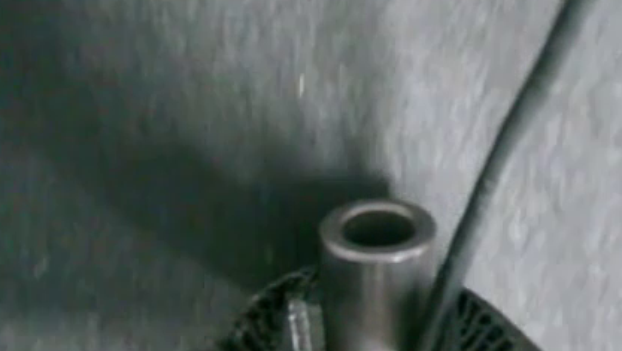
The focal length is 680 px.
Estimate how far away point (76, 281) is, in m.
0.132
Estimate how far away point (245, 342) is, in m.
0.104
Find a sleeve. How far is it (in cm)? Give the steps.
Pixel: (367, 344)
Edges: (324, 314), (421, 314)
Size in the image = 421 − 324 = 97 px
Actual size ≈ 1.6 cm
Depth = focal length × actual size ÷ size in the image = 680 × 1.6 ÷ 97 = 11.2 cm
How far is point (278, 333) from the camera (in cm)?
10.7
